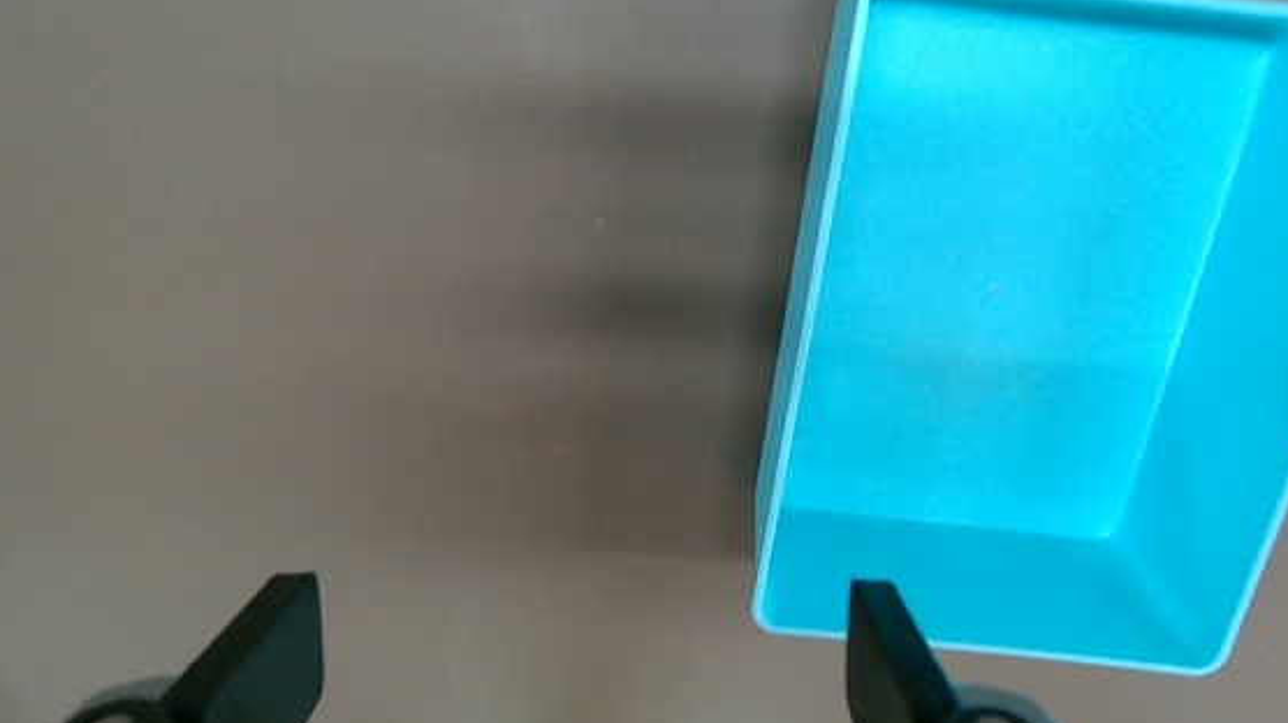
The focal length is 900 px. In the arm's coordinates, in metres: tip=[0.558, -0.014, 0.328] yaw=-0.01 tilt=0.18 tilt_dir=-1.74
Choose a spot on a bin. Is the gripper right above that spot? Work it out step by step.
Bin: pixel (1041, 411)
Going straight down, the gripper lands at: (643, 207)
Offset right in the picture ≈ 0.226 m
Offset up in the picture ≈ -0.120 m
Picture right, in the arm's axes = (cos(yaw), sin(yaw)) = (cos(-0.01), sin(-0.01)) = (1.000, -0.010)
Picture up, in the arm's axes = (-sin(yaw), cos(yaw)) = (0.010, 1.000)
Move = offset right · picture right + offset up · picture up = 0.226 · (1.000, -0.010) + (-0.120) · (0.010, 1.000) = (0.225, -0.122) m
New position = tip + move = (0.558, -0.014) + (0.225, -0.122) = (0.783, -0.136) m
Distance to move = √(0.225² + (-0.122)²) = 0.256 m
Lined up (within 0.02 m)? 0.256 ≥ 0.02, so no
